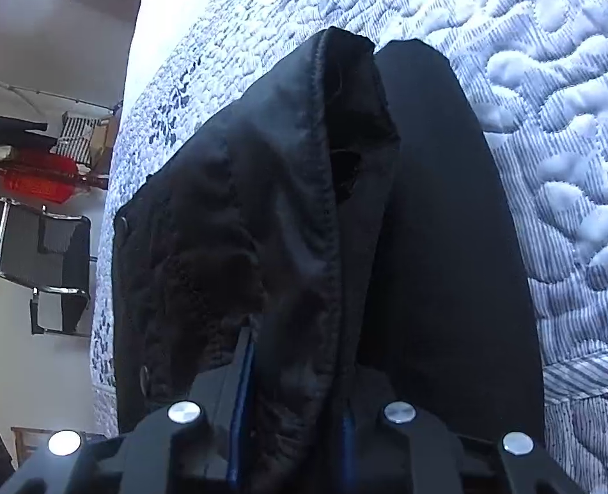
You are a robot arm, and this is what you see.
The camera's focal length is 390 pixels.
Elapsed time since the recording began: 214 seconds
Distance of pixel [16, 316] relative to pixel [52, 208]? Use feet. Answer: 2.4ft
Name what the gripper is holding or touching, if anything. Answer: A black garment
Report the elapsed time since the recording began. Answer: The elapsed time is 214 seconds.
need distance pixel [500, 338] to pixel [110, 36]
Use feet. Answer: 9.3ft
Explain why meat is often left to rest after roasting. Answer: Resting lets the juices settle back into the meat, so less of them run out when it is cut.
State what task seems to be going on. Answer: The gripper seems to be handling or folding a black garment on a bed.
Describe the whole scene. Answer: A black garment lies on a bed covered with a pale quilted bedspread, with a dark gripper reaching in from the bottom edge. The view is tilted, and a dark chair with a metal frame, a red item and other belongings appear against the wall on the left.
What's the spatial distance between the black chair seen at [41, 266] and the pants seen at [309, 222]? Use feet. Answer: 7.3ft
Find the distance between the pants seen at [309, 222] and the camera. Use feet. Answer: 0.3ft
